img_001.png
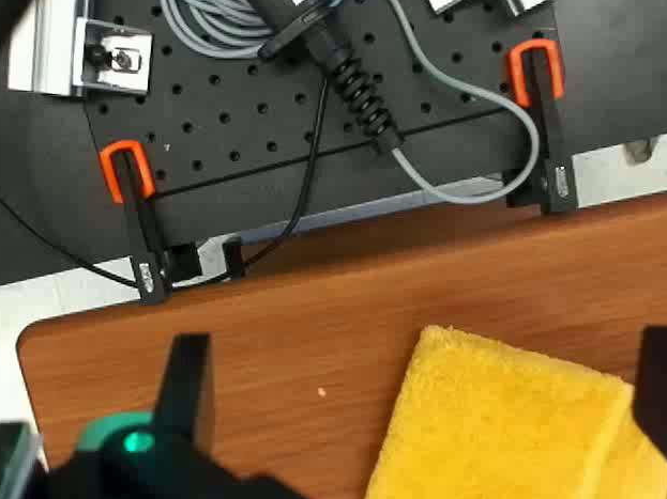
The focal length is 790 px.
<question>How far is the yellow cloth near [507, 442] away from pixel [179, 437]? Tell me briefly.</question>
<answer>Estimated: 41 centimetres.</answer>
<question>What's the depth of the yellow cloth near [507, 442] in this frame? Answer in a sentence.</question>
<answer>I'd say 50 centimetres.</answer>
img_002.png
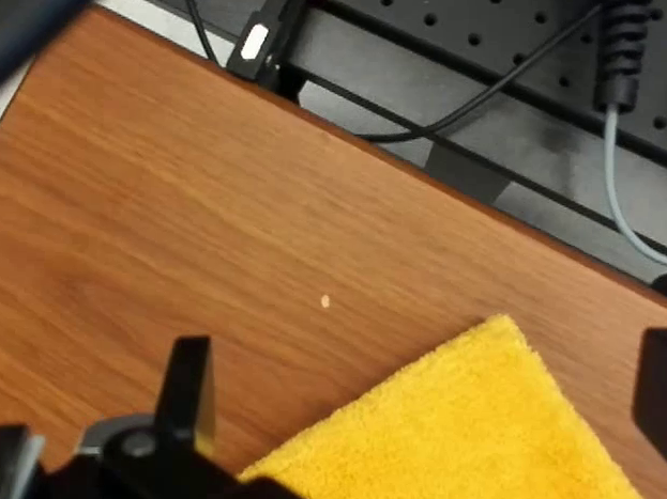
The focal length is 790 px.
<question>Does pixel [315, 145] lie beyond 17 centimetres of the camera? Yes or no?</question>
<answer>yes</answer>
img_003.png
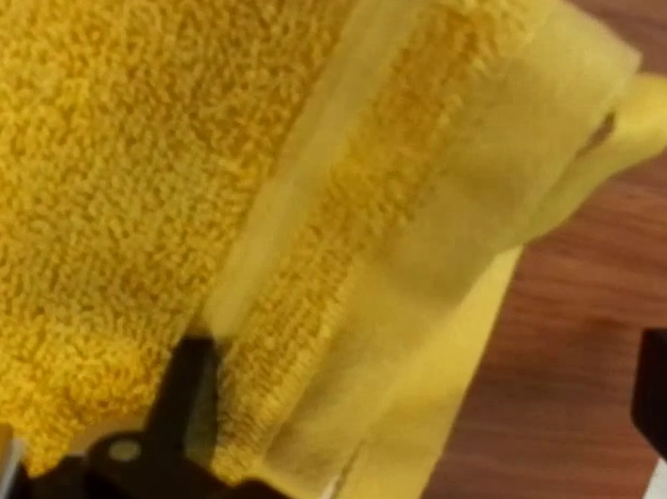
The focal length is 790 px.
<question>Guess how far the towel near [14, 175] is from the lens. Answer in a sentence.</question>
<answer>It's roughly 14 centimetres from the lens.</answer>
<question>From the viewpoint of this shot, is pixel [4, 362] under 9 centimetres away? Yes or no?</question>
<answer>no</answer>
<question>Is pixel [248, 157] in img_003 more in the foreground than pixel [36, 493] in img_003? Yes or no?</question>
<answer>no</answer>
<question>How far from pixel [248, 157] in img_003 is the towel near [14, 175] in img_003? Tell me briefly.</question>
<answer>Close to 4 centimetres.</answer>
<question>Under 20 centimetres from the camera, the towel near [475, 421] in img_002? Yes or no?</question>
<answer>no</answer>
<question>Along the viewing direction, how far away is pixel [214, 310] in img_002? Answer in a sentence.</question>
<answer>I'd say 39 centimetres.</answer>
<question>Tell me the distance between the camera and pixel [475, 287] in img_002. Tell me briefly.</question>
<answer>Somewhere near 39 centimetres.</answer>
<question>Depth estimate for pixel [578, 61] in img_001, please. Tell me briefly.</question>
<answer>About 52 centimetres.</answer>
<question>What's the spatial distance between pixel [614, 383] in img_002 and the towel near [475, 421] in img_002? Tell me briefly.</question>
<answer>Around 7 centimetres, point to point.</answer>
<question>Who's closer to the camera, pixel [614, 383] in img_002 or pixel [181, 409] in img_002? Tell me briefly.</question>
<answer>Pixel [181, 409] in img_002, I think.</answer>
